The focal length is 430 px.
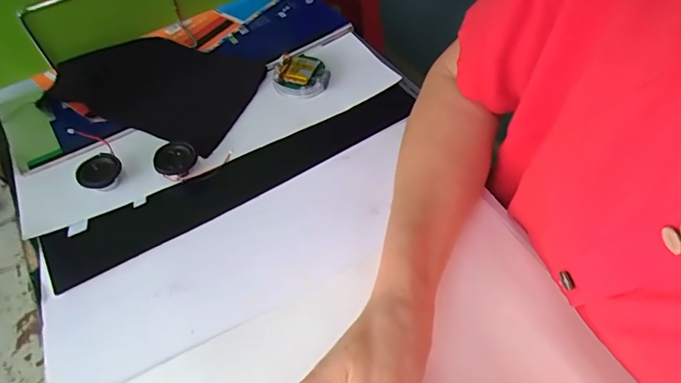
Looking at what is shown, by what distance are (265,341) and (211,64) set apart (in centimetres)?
31.4

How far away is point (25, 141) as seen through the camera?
1.378 ft

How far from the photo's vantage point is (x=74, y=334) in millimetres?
309

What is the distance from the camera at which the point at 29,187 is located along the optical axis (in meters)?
0.392

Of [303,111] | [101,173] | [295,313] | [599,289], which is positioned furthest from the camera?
[303,111]

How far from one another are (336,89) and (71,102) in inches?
10.66

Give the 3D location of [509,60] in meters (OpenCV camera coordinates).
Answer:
(0.117, -0.090, 0.298)

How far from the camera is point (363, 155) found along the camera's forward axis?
0.404 meters

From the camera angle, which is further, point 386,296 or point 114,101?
point 114,101

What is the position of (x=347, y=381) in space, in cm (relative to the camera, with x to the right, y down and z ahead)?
(0.3, 9.7, 22.1)

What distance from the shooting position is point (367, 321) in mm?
246

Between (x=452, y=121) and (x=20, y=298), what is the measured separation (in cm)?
36.5

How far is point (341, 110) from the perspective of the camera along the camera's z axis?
1.427 feet

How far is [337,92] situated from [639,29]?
11.02 inches

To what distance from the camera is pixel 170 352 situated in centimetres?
30.5

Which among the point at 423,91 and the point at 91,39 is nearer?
the point at 423,91

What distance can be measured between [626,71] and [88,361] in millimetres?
370

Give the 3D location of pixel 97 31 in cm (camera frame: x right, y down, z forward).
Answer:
(-28.1, -18.5, 50.2)

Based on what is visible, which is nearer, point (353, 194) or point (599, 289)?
point (599, 289)

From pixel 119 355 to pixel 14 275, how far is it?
0.412 feet

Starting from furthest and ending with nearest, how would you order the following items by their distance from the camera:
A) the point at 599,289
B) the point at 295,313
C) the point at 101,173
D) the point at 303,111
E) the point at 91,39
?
the point at 91,39
the point at 303,111
the point at 101,173
the point at 295,313
the point at 599,289

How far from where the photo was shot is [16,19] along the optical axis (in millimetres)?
410

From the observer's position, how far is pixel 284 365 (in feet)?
1.032
